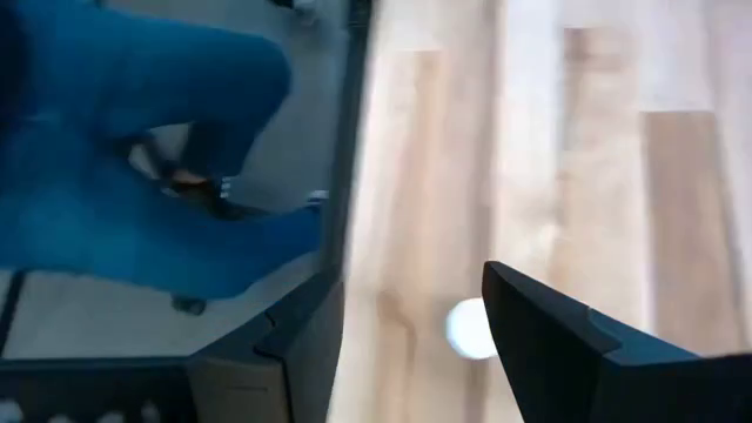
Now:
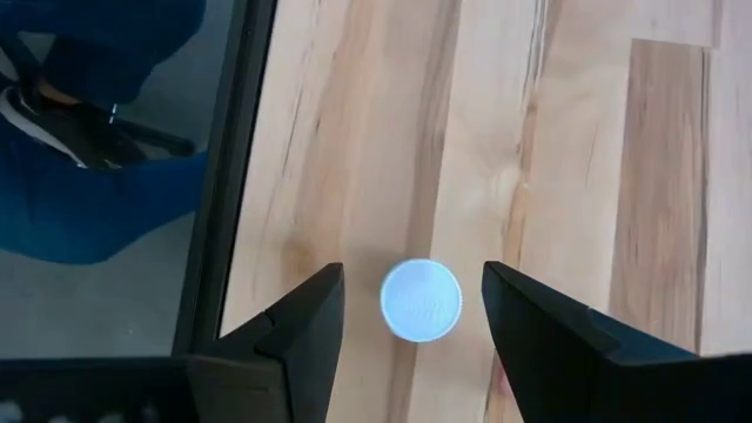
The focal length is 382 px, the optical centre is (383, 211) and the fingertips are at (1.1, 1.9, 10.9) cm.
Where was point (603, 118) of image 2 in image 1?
[624, 179]
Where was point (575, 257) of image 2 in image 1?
[615, 295]
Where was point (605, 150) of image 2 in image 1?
[630, 205]
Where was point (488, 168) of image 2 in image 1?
[530, 227]
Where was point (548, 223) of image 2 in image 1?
[587, 268]
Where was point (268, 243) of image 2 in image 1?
[365, 296]
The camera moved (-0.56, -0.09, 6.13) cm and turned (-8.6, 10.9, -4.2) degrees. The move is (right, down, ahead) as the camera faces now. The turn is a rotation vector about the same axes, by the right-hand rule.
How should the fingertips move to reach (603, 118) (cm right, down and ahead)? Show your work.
Match in image 1: (624, 179)
Lens distortion: small
Corrected for the turn = (624, 179) rotated by (8.6, -10.9, 4.2) degrees = (539, 140)
Disparity in x = 539 − 603 = -64 px
Pixels from centre = 539 − 383 = 156 px
Depth = (focal length × move right − pixels from centre × move ahead) ÷ disparity = (382 × (-0.56) − 156 × 6.13) ÷ (-64) = (-213.92 − 956.28) ÷ (-64) = -1170.2 ÷ (-64) = 18.3 cm
Right of the camera = (x − centre x) × depth ÷ focal length = (603 − 383) × 18.3 ÷ 382 = 10.5 cm
Down from the camera = (y − centre y) × depth ÷ focal length = (118 − 211) × 18.3 ÷ 382 = -4.5 cm
From the fingertips = (right, down, depth) − fingertips = (10.5, -4.5, 18.3) − (1.1, 1.9, 10.9) = (9.4, -6.4, 7.4) cm
Would closing now pinch that exact spot? no
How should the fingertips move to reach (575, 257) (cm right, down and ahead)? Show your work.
Match in image 1: (615, 295)
Lens distortion: small
Corrected for the turn = (615, 295) rotated by (8.6, -10.9, 4.2) degrees = (517, 244)
Disparity in x = 517 − 575 = -58 px
Pixels from centre = 517 − 383 = 134 px
Depth = (focal length × move right − pixels from centre × move ahead) ÷ disparity = (382 × (-0.56) − 134 × 6.13) ÷ (-58) = (-213.92 − 821.42) ÷ (-58) = -1035.34 ÷ (-58) = 17.9 cm
Right of the camera = (x − centre x) × depth ÷ focal length = (575 − 383) × 17.9 ÷ 382 = 9.0 cm
Down from the camera = (y − centre y) × depth ÷ focal length = (257 − 211) × 17.9 ÷ 382 = 2.2 cm
From the fingertips = (right, down, depth) − fingertips = (9.0, 2.2, 17.9) − (1.1, 1.9, 10.9) = (7.9, 0.3, 7.0) cm
Would closing now pinch that exact spot? no
